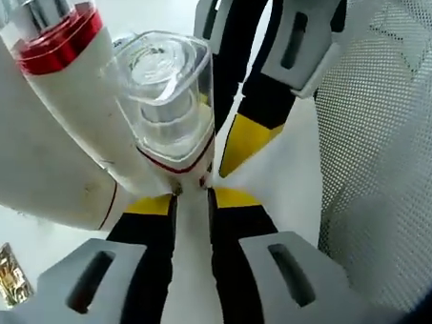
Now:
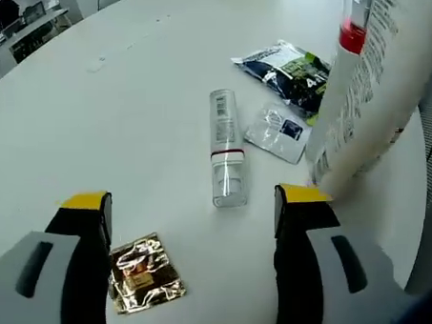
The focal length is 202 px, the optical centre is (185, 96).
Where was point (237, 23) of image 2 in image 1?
hidden
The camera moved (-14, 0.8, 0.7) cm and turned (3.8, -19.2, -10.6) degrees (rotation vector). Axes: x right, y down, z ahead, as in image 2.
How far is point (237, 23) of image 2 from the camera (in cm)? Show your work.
Same point in image 1: hidden, so can't triangulate
Depth by eye ≈ 41.3 cm
